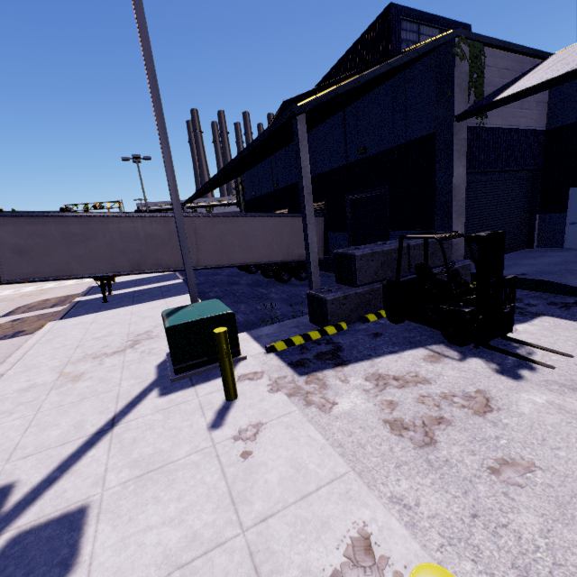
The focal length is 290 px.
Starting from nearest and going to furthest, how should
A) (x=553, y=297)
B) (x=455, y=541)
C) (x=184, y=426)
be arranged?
(x=455, y=541), (x=184, y=426), (x=553, y=297)

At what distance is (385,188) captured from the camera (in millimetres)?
13328

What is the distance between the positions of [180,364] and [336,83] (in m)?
15.3

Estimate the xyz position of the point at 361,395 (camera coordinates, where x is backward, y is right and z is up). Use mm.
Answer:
(-4645, 1183, -1720)

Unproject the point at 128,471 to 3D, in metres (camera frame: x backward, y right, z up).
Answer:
(-3.46, -1.92, -2.20)

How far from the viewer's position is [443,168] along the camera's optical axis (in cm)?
1017

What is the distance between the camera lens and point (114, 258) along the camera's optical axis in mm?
13039

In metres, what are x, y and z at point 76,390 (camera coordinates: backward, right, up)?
(-5.54, -4.08, -1.96)

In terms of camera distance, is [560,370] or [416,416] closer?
[416,416]

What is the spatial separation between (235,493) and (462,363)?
4.37m

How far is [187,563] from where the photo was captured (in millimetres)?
2436

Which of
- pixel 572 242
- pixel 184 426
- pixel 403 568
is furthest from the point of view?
pixel 572 242

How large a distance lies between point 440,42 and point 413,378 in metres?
10.2

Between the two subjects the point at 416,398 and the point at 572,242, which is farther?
the point at 572,242

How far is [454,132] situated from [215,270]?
1952cm

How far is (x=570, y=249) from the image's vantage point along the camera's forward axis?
39.9 feet

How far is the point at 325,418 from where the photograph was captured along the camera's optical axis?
4.20 m

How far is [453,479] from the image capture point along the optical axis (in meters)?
3.06

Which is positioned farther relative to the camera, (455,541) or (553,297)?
(553,297)

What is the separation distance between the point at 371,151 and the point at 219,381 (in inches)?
486

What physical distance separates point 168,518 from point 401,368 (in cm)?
416

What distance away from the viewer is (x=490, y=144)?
35.5ft

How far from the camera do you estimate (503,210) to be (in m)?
12.1
